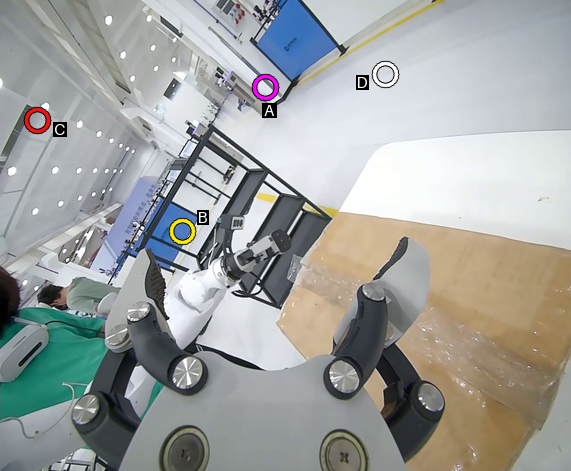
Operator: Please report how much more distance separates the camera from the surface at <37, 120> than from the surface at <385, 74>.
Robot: 1.12 meters.
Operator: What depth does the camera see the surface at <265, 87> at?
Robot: 4.33 meters.
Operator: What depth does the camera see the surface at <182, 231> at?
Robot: 4.54 meters.
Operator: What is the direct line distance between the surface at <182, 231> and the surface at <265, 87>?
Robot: 3.45 meters.
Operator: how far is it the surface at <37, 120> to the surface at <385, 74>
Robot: 4.82 meters.
